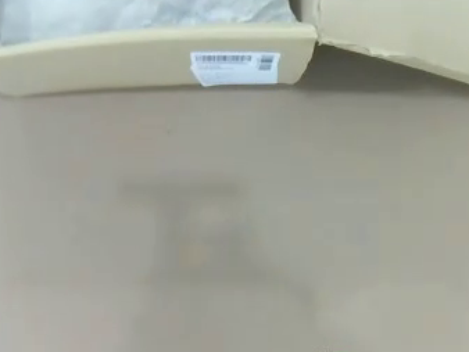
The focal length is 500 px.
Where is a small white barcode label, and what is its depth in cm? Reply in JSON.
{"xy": [236, 65], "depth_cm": 27.9}
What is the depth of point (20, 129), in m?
0.34
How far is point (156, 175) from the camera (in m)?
0.35
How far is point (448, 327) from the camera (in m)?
0.39
